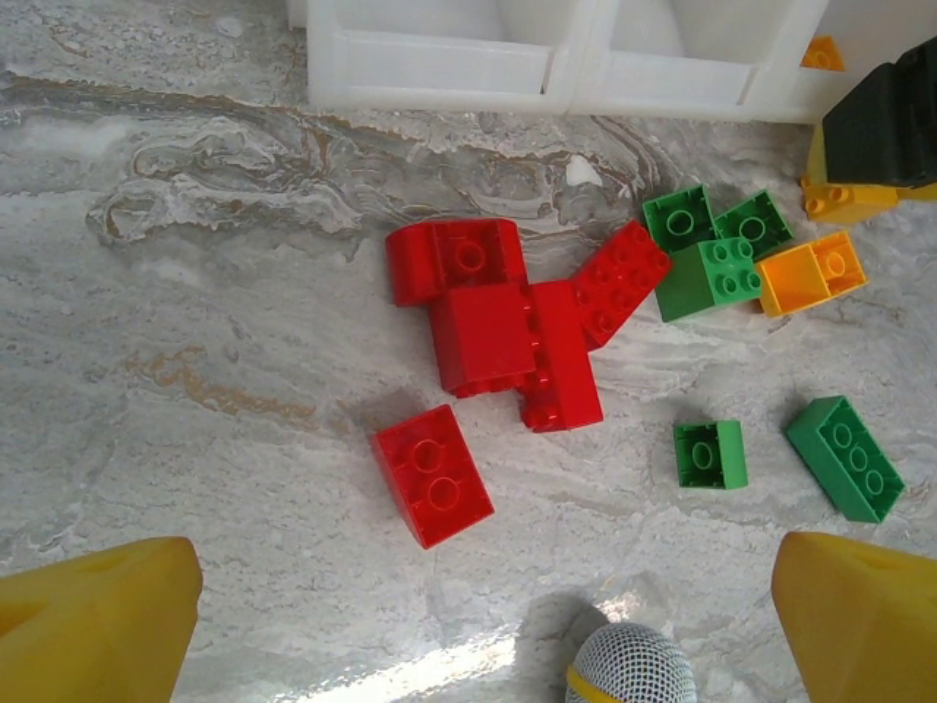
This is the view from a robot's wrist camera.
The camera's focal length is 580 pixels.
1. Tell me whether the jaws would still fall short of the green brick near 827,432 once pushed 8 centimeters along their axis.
yes
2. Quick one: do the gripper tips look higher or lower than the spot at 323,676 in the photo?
In the photo, the gripper tips appear higher than the spot at 323,676.
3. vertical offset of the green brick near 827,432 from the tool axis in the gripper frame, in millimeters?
Shift 99 millimeters down.
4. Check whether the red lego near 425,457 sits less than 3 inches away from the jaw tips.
no
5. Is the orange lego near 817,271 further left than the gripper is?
no
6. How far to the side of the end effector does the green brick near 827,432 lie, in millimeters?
It comes to 185 millimeters to the right.
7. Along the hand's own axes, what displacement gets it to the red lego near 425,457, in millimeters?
You'd move 22 millimeters to the left, 63 millimeters down and 118 millimeters forward.
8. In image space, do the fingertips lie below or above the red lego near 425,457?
In the picture, the fingertips are below the red lego near 425,457.
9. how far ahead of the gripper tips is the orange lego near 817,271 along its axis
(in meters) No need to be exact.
Close to 0.21 meters.
